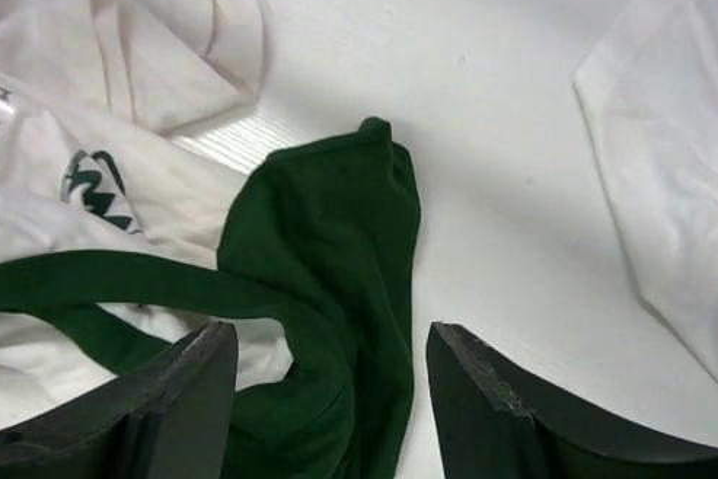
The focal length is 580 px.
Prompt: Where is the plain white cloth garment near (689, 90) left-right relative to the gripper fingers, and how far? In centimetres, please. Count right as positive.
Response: +21.1

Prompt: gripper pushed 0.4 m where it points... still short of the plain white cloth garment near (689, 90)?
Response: No.

